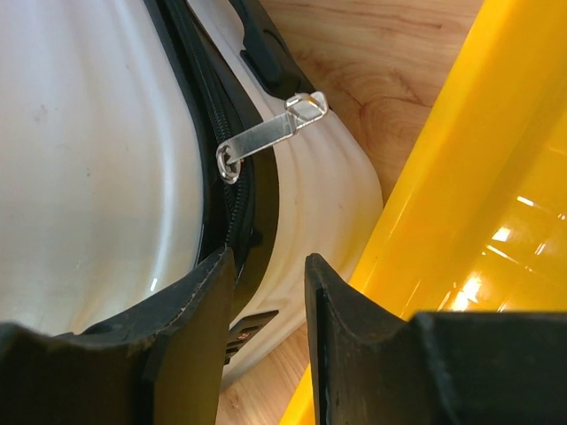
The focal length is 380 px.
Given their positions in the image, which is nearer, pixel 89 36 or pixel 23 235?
pixel 23 235

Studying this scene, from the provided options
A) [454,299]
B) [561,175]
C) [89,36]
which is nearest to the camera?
[89,36]

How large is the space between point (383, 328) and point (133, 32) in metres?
0.16

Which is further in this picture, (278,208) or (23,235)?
(278,208)

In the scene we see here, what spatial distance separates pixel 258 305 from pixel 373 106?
5.89 inches

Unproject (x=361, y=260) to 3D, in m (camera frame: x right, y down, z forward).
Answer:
(0.036, 0.022, 0.175)

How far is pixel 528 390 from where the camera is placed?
0.03 meters

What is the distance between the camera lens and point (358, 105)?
25.8 centimetres

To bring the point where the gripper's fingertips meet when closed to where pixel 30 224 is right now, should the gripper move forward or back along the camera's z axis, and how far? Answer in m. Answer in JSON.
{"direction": "back", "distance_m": 0.030}

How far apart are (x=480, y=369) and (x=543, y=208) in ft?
0.59

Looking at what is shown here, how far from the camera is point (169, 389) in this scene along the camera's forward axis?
69 millimetres

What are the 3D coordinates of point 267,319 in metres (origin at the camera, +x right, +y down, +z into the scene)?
(-0.009, 0.059, 0.210)

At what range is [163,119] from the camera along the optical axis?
0.15m

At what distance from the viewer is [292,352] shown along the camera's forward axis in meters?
0.29

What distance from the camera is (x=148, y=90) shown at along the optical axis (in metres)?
0.15

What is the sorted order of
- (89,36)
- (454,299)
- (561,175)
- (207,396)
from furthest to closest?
(454,299) → (561,175) → (89,36) → (207,396)

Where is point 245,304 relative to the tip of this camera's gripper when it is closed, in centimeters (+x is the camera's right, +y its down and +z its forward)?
(-1.1, 2.4, 2.3)

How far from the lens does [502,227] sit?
0.19 meters

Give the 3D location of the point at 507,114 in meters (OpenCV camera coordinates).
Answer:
(0.095, -0.042, 0.160)

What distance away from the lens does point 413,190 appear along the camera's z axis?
156mm

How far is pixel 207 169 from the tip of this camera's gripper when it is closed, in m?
0.04

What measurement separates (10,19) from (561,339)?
0.18m

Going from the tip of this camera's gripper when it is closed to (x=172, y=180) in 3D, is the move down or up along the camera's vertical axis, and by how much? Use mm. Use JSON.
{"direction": "up", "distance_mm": 29}

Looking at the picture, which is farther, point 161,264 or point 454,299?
point 454,299

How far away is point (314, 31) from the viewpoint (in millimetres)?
294

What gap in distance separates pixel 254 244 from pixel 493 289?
124 mm

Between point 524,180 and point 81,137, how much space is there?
192mm
